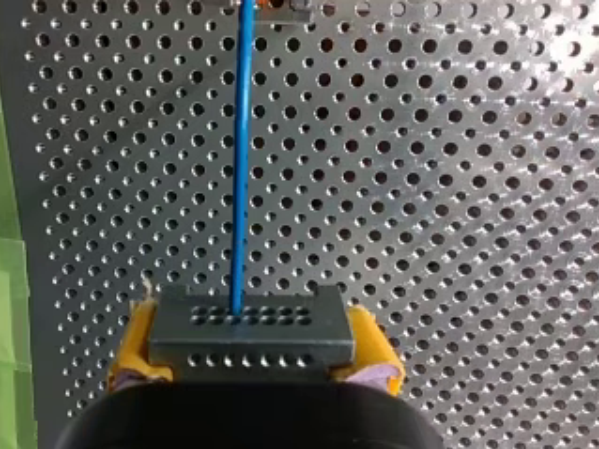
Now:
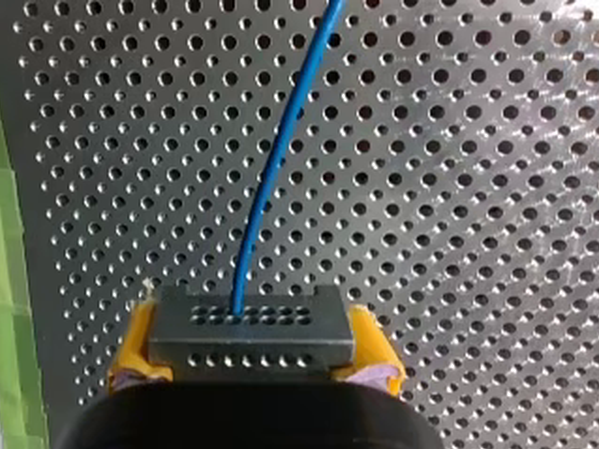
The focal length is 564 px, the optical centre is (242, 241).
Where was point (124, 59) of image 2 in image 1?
[132, 149]
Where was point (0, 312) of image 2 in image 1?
[3, 368]
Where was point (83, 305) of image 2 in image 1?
[81, 364]
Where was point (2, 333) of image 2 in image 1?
[3, 387]
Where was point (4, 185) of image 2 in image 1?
[15, 254]
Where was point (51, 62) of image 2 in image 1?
[65, 149]
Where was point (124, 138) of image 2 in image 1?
[128, 217]
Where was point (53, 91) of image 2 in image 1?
[65, 173]
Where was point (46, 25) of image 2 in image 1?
[62, 117]
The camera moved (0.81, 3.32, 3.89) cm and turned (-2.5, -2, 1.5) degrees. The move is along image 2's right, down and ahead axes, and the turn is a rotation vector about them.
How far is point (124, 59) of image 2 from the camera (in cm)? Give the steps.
Match in image 1: (132, 149)
Lens distortion: small
Without the rotation = (132, 149) rotated by (2.5, 2, -1.5) degrees = (149, 127)
Disparity in y = 127 − 59 = 68 px
Pixels from centre = 127 − 241 = -114 px
Depth = (focal length × move down − pixels from centre × move ahead) ÷ disparity = (564 × 3.32 − (-114) × 3.89) ÷ 68 = (1872.48 − (-443.46)) ÷ 68 = 2315.94 ÷ 68 = 34.1 cm
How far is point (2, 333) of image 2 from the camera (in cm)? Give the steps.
Match in image 1: (3, 387)
Lens distortion: small
Without the rotation = (3, 387) rotated by (2.5, 2, -1.5) degrees = (32, 365)
Disparity in y = 365 − 333 = 32 px
Pixels from centre = 365 − 241 = 124 px
Depth = (focal length × move down − pixels from centre × move ahead) ÷ disparity = (564 × 3.32 − 124 × 3.89) ÷ 32 = (1872.48 − 482.36) ÷ 32 = 1390.12 ÷ 32 = 43.4 cm
